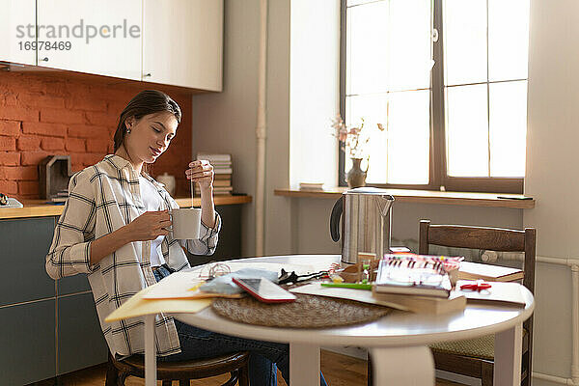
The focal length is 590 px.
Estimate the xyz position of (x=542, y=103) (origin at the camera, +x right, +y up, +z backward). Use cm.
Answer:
(106, 37, -248)

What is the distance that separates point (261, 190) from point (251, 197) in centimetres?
10

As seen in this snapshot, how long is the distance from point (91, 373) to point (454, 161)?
2.13 m

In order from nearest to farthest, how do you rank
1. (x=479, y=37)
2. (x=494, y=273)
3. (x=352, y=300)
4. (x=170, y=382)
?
(x=352, y=300) → (x=494, y=273) → (x=170, y=382) → (x=479, y=37)

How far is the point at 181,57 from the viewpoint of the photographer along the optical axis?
330 cm

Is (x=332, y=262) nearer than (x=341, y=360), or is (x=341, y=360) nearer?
(x=332, y=262)

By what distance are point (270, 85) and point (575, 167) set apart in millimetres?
1687

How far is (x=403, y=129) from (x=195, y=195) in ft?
4.05

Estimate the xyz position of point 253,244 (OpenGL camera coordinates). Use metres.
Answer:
(-0.21, -0.31, -3.49)

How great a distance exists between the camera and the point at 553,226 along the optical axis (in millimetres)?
2451

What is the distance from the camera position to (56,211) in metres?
2.59

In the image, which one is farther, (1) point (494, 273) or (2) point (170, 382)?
(2) point (170, 382)

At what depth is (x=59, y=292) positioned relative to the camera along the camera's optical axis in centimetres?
263

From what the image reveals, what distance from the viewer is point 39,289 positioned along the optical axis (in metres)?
2.56

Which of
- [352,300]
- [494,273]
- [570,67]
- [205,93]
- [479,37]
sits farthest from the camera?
[205,93]

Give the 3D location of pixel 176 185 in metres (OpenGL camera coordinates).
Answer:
(-0.72, 0.05, -3.76)

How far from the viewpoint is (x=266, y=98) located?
3.40 meters

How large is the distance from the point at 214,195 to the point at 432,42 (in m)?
1.47

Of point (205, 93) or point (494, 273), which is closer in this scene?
point (494, 273)

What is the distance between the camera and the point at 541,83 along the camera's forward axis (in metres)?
2.48

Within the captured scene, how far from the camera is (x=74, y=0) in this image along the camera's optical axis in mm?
2779

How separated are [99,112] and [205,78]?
0.63m

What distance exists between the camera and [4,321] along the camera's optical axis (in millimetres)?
2457
